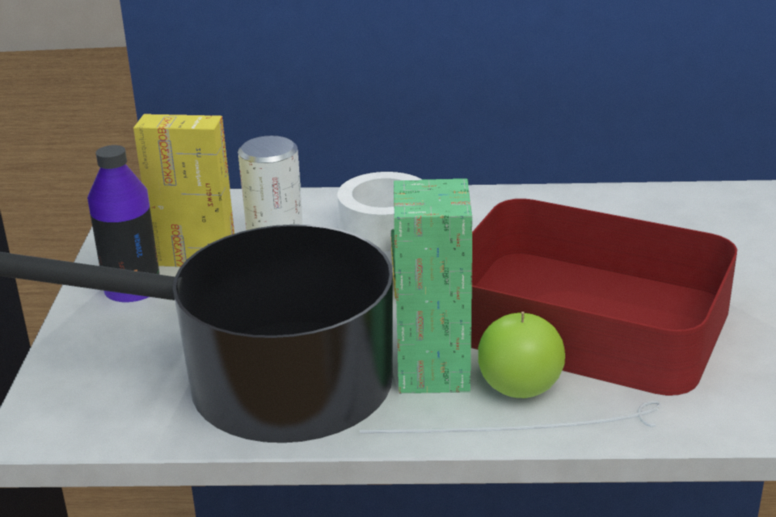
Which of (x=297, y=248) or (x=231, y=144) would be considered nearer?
(x=297, y=248)

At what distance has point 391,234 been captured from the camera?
1280 millimetres

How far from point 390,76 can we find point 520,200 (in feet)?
1.420

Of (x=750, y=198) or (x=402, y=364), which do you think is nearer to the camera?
(x=402, y=364)

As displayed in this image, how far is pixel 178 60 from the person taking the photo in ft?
5.299

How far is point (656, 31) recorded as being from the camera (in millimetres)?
1582

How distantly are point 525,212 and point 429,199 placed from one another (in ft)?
0.927

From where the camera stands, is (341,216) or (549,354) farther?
(341,216)

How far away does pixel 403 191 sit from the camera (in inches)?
40.35

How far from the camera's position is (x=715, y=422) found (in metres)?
1.029

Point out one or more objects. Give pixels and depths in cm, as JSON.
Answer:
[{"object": "box", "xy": [184, 182], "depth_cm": 124.0}, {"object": "pot", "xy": [268, 301], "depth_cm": 116.8}]

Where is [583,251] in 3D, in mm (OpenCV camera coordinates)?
(214, -8, 1260)

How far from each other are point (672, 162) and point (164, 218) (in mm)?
789

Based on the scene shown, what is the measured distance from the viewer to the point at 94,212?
118.6 cm

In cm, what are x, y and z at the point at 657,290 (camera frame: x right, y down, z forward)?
(28.6, 3.4, 122.0)

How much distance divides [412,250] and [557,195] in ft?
1.533

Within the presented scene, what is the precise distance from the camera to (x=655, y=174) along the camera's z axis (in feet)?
5.547

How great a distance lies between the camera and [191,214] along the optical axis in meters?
1.259
